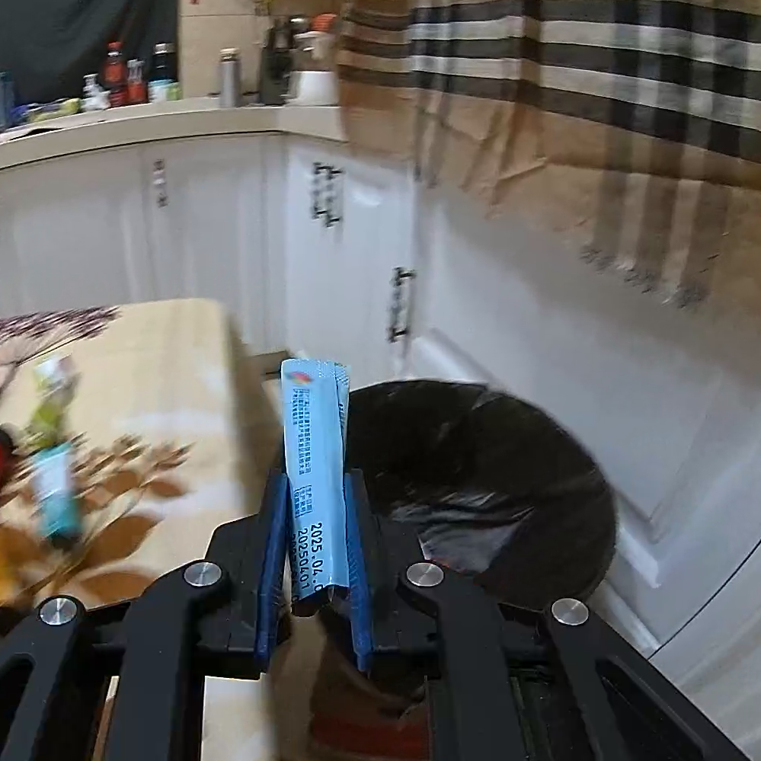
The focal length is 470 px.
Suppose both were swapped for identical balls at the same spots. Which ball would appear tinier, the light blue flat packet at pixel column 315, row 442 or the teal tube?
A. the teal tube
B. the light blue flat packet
A. the teal tube
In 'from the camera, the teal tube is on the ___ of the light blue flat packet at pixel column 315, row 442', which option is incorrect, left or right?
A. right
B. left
A. right
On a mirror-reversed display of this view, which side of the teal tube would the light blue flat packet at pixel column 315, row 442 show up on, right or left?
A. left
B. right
A. left
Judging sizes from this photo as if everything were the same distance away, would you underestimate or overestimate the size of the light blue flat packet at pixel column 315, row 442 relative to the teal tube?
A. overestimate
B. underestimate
A. overestimate
